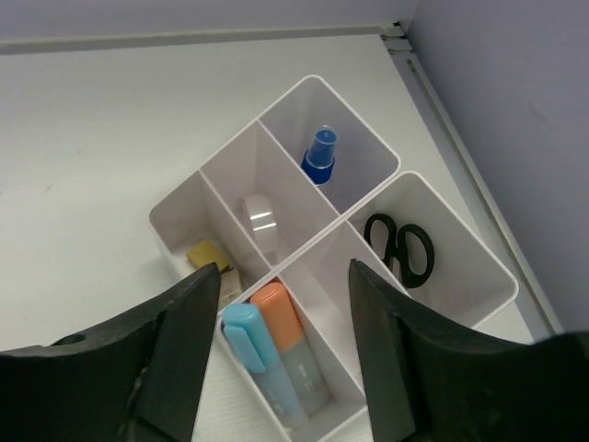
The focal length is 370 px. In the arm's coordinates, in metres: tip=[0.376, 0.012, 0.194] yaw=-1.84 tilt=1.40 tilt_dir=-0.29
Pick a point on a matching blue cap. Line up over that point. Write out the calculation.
Matching blue cap: pixel (246, 331)
Going straight down, the gripper lands at: (273, 325)
Error right in the picture ≈ -0.016 m
Error up in the picture ≈ -0.009 m
Picture right, in the arm's axes = (cos(yaw), sin(yaw)) = (cos(-1.84), sin(-1.84)) = (-0.266, -0.964)
Picture up, in the arm's axes = (-sin(yaw), cos(yaw)) = (0.964, -0.266)
Move = error right × picture right + error up × picture up = -0.016 × (-0.266, -0.964) + (-0.009) × (0.964, -0.266) = (-0.004, 0.018) m
Target = tip + move = (0.376, 0.012) + (-0.004, 0.018) = (0.372, 0.030) m
Distance to move = √((-0.004)² + 0.018²) = 0.018 m
Lined up before moving (within 0.02 m)? 0.018 < 0.02, so yes
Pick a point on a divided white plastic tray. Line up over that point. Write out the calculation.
Divided white plastic tray: pixel (319, 220)
Going straight down, the gripper lands at: (273, 325)
Error right in the picture ≈ 0.030 m
Error up in the picture ≈ 0.069 m
Picture right, in the arm's axes = (cos(yaw), sin(yaw)) = (cos(-1.84), sin(-1.84)) = (-0.266, -0.964)
Picture up, in the arm's axes = (-sin(yaw), cos(yaw)) = (0.964, -0.266)
Move = error right × picture right + error up × picture up = 0.030 × (-0.266, -0.964) + 0.069 × (0.964, -0.266) = (0.059, -0.047) m
Target = tip + move = (0.376, 0.012) + (0.059, -0.047) = (0.435, -0.035) m
Distance to move = √(0.059² + (-0.047)²) = 0.075 m
Lined up before moving (within 0.02 m)? 0.075 ≥ 0.02, so no
